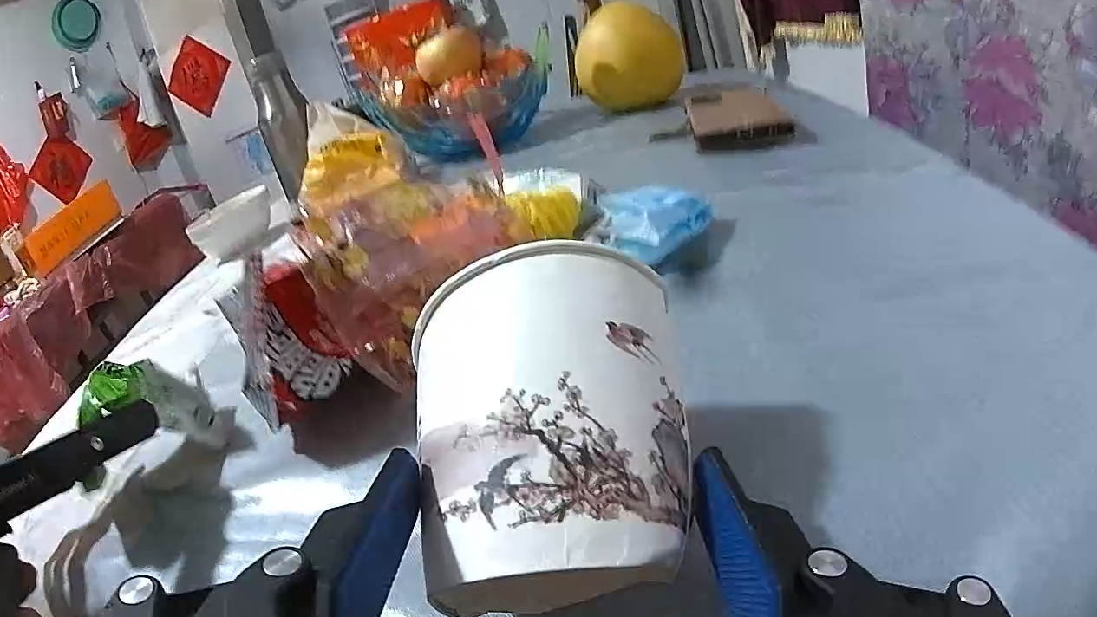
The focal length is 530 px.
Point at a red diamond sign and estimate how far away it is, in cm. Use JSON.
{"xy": [196, 73], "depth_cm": 193.5}
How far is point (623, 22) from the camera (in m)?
0.531
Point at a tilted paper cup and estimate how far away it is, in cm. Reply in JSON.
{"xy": [545, 418], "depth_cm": 10.0}
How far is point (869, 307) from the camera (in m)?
0.192
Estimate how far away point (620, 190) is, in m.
0.369
